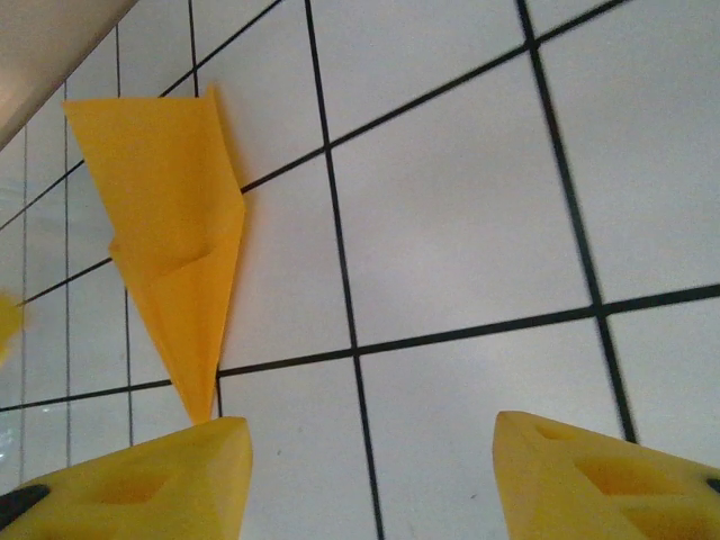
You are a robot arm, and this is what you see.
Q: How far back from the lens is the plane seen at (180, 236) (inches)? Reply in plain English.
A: The depth at the plane seen at (180, 236) is 10.3 inches.
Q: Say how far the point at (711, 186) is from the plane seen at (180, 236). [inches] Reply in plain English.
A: A straight line from the point at (711, 186) to the plane seen at (180, 236) would be 9.8 inches long.
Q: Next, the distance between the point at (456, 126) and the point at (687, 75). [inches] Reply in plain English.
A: Taking depth into account, the point at (456, 126) and the point at (687, 75) are 3.0 inches apart.
